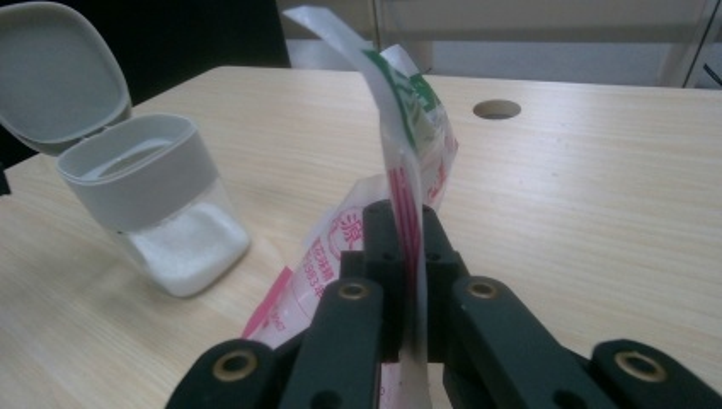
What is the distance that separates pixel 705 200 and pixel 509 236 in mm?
138

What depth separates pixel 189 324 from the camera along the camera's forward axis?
9.49 inches

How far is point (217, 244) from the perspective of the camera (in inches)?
10.10

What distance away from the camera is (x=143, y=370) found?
0.22m

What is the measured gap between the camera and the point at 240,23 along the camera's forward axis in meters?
1.32

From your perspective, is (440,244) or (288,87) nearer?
(440,244)

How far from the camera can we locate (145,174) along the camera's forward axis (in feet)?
0.66

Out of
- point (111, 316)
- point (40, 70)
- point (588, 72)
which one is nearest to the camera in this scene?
point (40, 70)

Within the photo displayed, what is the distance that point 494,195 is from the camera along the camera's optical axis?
294 millimetres

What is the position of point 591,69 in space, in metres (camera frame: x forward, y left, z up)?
(2.021, -1.272, 0.746)

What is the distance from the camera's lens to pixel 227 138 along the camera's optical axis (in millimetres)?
451

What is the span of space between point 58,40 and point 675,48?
1735 mm

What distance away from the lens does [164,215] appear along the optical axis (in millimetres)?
218

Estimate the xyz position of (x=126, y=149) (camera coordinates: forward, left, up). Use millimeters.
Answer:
(253, 161, 38)

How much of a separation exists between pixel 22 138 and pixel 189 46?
3.646ft

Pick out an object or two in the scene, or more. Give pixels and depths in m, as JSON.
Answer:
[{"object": "jar", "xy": [157, 205], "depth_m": 0.213}]

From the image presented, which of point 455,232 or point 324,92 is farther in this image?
point 324,92

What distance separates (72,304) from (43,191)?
228 mm
